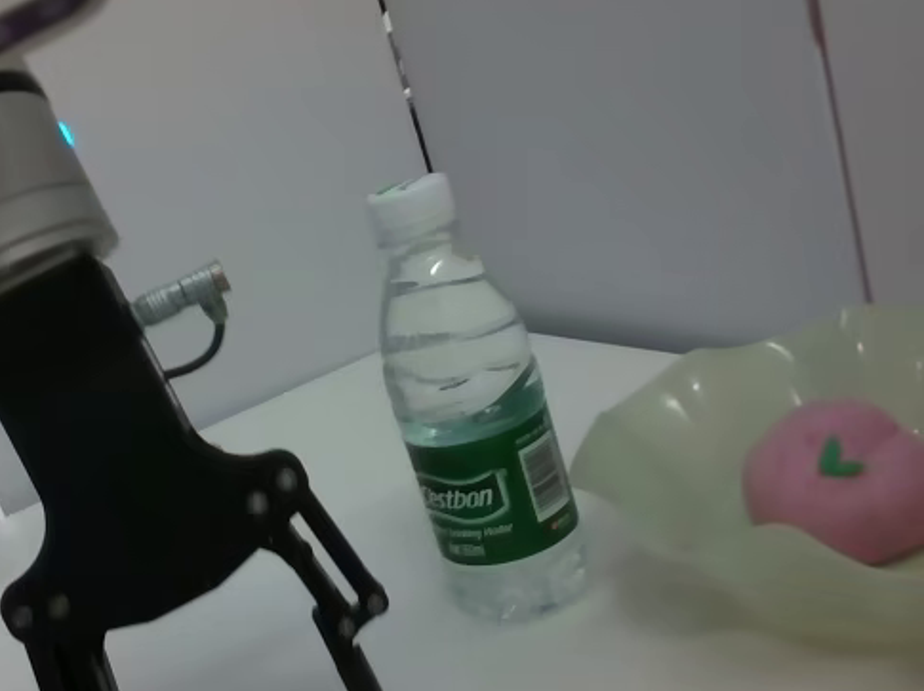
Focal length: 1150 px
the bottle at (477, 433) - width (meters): 0.059
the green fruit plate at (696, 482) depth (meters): 0.482
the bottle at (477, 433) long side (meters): 0.178
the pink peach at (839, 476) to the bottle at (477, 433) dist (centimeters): 12.8
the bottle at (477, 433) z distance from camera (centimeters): 43.6
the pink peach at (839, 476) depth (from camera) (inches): 16.3
